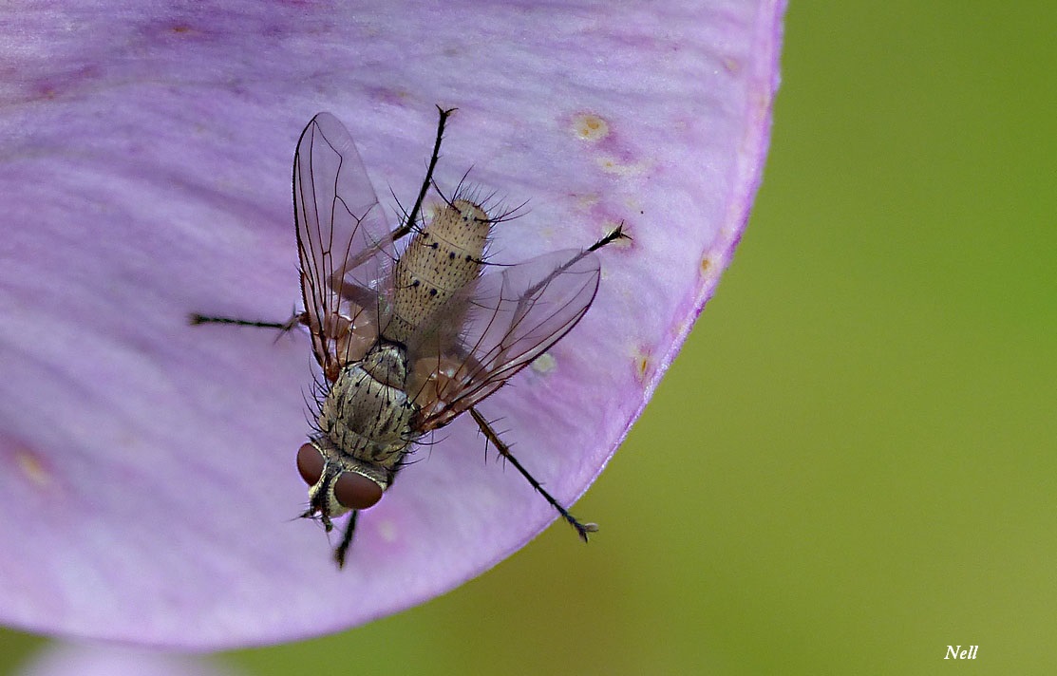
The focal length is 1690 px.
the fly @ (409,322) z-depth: 0.043 meters
